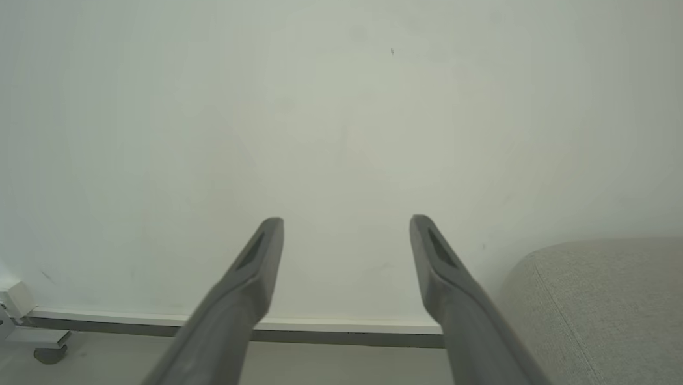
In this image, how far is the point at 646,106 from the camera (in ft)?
1.369

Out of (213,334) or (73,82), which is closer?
(213,334)

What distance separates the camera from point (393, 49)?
45.8 centimetres

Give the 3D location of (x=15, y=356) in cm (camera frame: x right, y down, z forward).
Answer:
(-79.9, 39.9, 74.9)

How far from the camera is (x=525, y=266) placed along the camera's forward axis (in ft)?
1.356

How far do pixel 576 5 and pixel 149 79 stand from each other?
2.050 feet

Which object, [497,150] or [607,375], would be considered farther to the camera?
[497,150]

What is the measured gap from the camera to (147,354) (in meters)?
0.716

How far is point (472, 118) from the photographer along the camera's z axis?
469 millimetres

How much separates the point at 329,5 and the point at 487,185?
0.351 m

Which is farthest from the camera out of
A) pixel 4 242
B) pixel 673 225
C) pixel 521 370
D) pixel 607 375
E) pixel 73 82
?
pixel 4 242

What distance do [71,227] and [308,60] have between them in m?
0.625

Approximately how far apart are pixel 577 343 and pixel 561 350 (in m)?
0.017

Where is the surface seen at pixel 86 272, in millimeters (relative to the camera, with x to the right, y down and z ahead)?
(-581, 182, 730)

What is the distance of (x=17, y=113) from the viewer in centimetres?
60.8

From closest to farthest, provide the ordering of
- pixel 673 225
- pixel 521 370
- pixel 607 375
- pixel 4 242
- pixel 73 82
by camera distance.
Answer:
pixel 521 370 → pixel 607 375 → pixel 673 225 → pixel 73 82 → pixel 4 242

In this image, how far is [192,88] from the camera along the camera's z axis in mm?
533

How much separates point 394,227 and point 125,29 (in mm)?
528

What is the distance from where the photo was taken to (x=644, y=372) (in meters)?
0.226

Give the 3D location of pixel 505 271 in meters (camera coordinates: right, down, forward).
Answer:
(0.294, 0.142, 0.547)

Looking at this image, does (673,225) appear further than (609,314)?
Yes

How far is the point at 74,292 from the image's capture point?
761 mm

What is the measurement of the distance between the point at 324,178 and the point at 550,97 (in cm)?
35.6
